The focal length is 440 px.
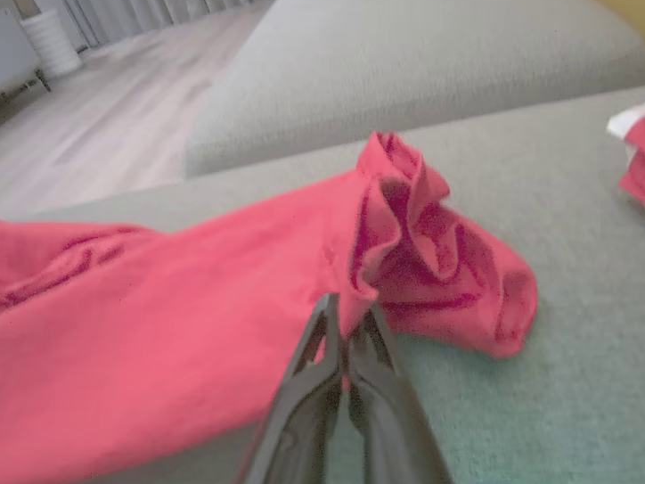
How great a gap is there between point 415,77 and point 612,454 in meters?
0.43

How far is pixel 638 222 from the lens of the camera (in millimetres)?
183

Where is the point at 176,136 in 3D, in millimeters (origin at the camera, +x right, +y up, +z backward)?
(-499, 359, -1554)

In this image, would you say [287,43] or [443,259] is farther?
[287,43]

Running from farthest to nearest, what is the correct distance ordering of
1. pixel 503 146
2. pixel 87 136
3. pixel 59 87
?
1. pixel 59 87
2. pixel 87 136
3. pixel 503 146

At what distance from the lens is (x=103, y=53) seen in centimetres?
325.9

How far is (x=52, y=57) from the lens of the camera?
9.443 ft

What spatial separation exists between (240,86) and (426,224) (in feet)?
1.57

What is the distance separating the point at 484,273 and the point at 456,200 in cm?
8.2

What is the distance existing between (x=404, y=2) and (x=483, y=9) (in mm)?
127

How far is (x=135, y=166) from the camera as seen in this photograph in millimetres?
1442

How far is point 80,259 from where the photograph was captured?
0.21 meters

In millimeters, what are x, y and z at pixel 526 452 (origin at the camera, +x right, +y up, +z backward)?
(61, -62, -123)

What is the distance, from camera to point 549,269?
174mm

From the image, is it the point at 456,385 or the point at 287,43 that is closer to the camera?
the point at 456,385

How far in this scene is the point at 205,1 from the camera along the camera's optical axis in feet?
11.02

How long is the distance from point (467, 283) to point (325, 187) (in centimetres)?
7.5

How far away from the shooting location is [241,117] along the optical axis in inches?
20.60

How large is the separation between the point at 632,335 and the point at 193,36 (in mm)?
3144

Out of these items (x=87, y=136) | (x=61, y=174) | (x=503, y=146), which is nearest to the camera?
(x=503, y=146)

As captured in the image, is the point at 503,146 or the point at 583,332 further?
the point at 503,146

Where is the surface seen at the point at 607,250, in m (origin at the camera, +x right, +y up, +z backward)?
(0.117, -0.004, -0.175)

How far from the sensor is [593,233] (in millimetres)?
184
